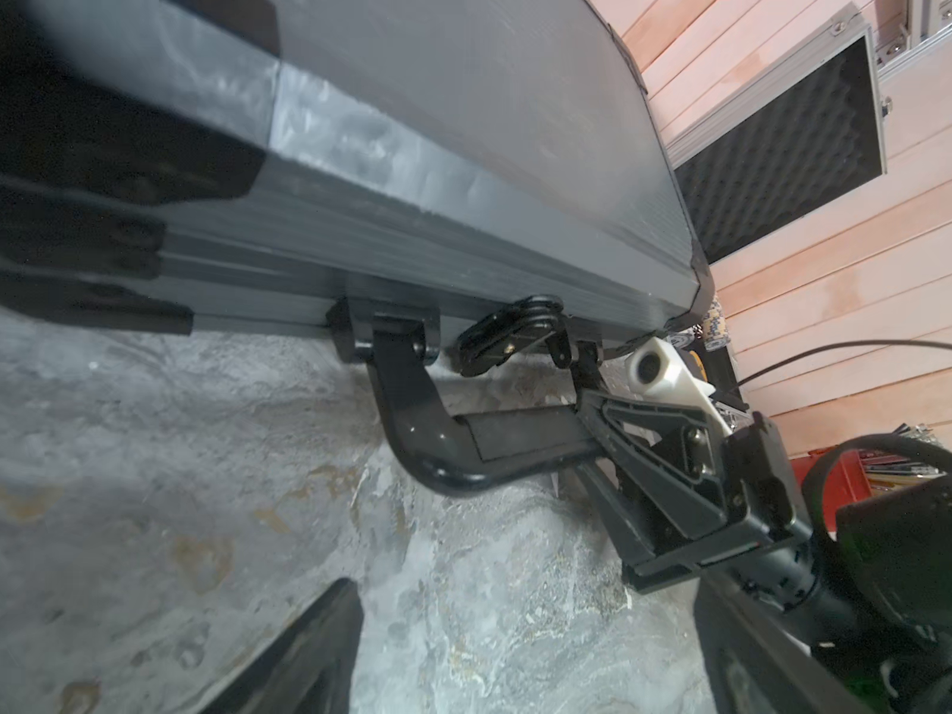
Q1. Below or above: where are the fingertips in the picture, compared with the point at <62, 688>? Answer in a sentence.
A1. In the picture, the fingertips are above the point at <62, 688>.

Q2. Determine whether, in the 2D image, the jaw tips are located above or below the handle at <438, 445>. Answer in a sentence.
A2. In the 2D image, the jaw tips are below the handle at <438, 445>.

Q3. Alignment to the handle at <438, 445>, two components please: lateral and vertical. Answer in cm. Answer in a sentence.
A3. Jog 2.9 cm left and 1.0 cm up.

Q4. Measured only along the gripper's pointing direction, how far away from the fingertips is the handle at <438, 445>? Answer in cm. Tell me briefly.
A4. Roughly 3.9 cm.

